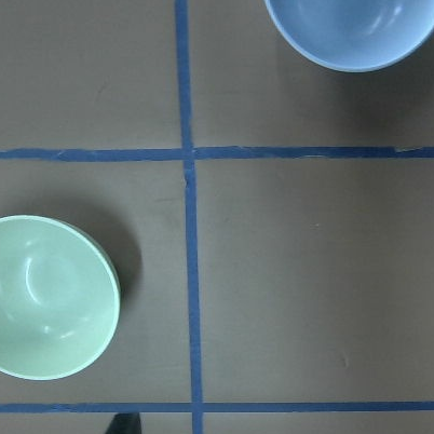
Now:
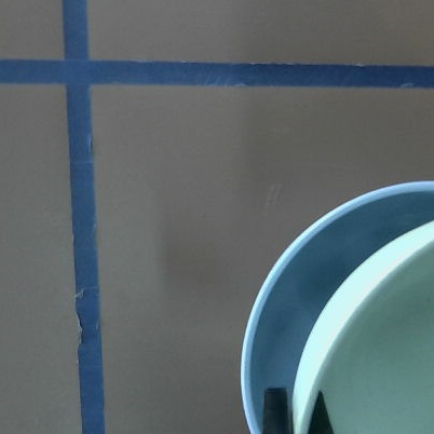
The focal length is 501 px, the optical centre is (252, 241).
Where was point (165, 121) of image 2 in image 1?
out of view
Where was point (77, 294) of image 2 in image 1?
out of view
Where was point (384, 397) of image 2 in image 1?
out of view
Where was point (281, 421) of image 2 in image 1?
on the gripper
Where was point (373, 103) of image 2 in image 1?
out of view
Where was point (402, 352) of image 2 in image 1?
out of view
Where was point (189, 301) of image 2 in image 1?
out of view
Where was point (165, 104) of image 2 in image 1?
out of view
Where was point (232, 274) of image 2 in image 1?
out of view
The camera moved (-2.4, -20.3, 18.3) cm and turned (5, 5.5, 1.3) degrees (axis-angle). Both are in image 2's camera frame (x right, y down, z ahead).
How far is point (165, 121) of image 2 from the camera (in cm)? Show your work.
In image 1: out of view, so can't triangulate
Depth ≈ 21.5 cm
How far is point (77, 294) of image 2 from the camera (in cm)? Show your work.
In image 1: out of view, so can't triangulate
Depth ≈ 22.0 cm
